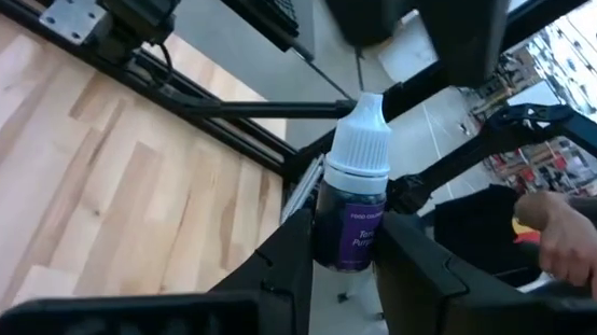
(1) Depth to the spot at pixel (209, 221), please. Answer in centimetres. Number only.
Solution: 53.4
(2) Which of the spot at pixel (517, 293) and the spot at pixel (499, 17) is at the front, depth-wise?
Solution: spot at pixel (517, 293)
(3) For this image, determine the depth of the small bottle located at (355, 210). Answer in centimetres. Number only.
Solution: 8.8
(4) Please estimate how far the small bottle located at (355, 210) lies from the spot at pixel (267, 176). Answer in centimetres. Number only.
Solution: 59.2
(5) Let me know the depth of the spot at pixel (484, 71). Answer in centimetres. Number only.
Solution: 9.5
